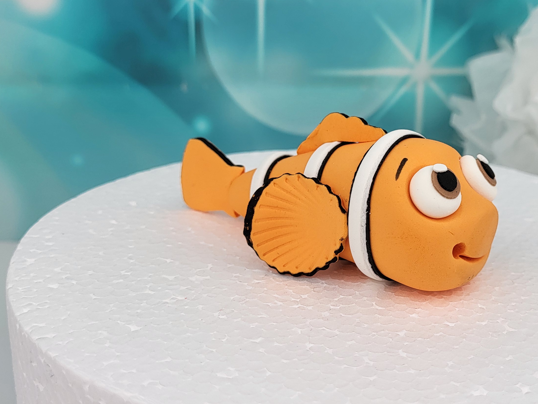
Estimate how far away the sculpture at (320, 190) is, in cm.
20.0
